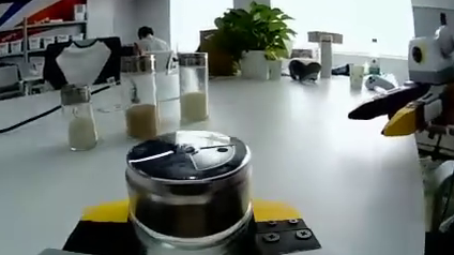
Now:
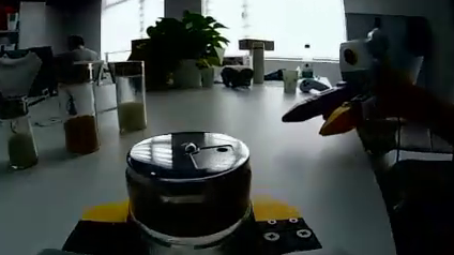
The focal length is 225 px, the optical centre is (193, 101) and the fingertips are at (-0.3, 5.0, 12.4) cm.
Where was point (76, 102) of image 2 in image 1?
[139, 91]
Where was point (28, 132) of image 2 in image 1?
[89, 118]
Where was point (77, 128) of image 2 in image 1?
[138, 115]
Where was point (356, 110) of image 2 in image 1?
[418, 113]
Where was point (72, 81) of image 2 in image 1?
[134, 72]
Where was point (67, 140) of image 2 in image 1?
[129, 126]
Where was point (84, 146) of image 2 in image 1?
[144, 132]
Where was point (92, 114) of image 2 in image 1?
[153, 103]
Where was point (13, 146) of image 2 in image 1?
[73, 130]
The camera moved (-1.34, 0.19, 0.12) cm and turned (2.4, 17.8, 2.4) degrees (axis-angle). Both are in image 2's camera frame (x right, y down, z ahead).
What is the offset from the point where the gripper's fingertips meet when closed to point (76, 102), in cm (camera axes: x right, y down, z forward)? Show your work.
Same point in image 1: (139, 91)
Lens distortion: too large to triangulate
Depth ≈ 26.9 cm
Right of the camera ≈ -15.4 cm
Down from the camera ≈ 0.1 cm
From the fingertips = (right, down, depth) - fingertips = (-15.4, 0.1, 26.9) - (-0.3, 5.0, 12.4) = (-15.1, -4.9, 14.5) cm
Between the fingers? no
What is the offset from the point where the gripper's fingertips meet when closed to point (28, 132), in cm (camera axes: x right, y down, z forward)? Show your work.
Same point in image 1: (89, 118)
Lens distortion: too large to triangulate
Depth ≈ 22.9 cm
Right of the camera ≈ -21.0 cm
Down from the camera ≈ 4.0 cm
From the fingertips = (right, down, depth) - fingertips = (-21.0, 4.0, 22.9) - (-0.3, 5.0, 12.4) = (-20.7, -1.0, 10.5) cm
Between the fingers? no
